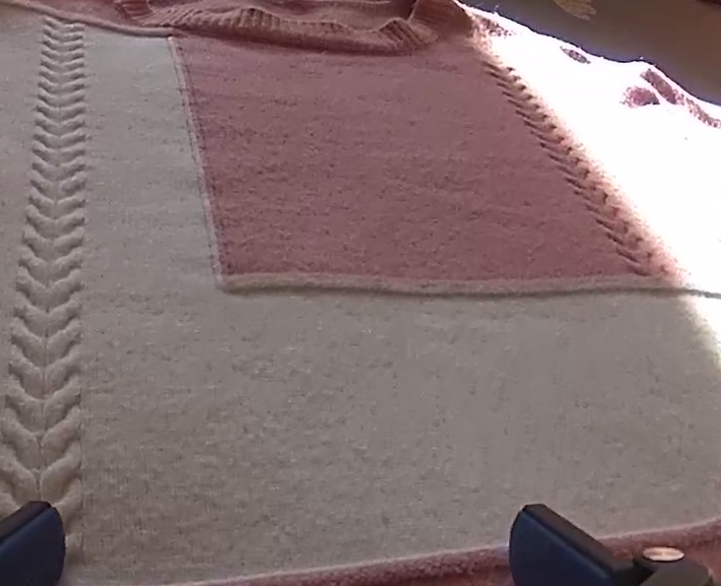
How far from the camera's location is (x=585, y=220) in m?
0.30

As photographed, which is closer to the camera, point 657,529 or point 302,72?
point 657,529

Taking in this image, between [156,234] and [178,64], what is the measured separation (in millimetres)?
132

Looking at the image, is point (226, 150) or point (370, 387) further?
point (226, 150)

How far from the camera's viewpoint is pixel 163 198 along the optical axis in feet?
0.80

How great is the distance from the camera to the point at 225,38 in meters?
0.36

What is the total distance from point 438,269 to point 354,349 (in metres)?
0.06

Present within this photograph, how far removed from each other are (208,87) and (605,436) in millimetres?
218

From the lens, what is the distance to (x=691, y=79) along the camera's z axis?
0.56 meters

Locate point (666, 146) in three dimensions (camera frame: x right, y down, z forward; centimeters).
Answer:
(17.5, -8.5, 39.1)

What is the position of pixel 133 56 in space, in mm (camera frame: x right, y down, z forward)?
(-104, -112, 322)

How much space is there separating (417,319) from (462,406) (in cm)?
3.5

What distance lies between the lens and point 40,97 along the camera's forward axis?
0.27 metres

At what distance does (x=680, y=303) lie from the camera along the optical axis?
0.28 metres

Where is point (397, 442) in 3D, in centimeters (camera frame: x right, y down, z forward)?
(1.0, 3.9, 18.9)

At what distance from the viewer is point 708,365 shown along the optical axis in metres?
0.25

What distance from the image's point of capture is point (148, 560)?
0.478 feet

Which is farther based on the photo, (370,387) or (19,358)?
(370,387)

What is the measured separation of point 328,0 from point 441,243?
237 millimetres

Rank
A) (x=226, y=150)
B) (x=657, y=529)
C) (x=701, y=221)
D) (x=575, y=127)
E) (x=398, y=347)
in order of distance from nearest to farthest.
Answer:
(x=657, y=529), (x=398, y=347), (x=226, y=150), (x=701, y=221), (x=575, y=127)

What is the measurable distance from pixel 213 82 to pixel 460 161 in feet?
0.38

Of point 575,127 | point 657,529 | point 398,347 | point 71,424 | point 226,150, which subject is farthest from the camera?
point 575,127

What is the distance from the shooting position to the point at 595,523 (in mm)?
184
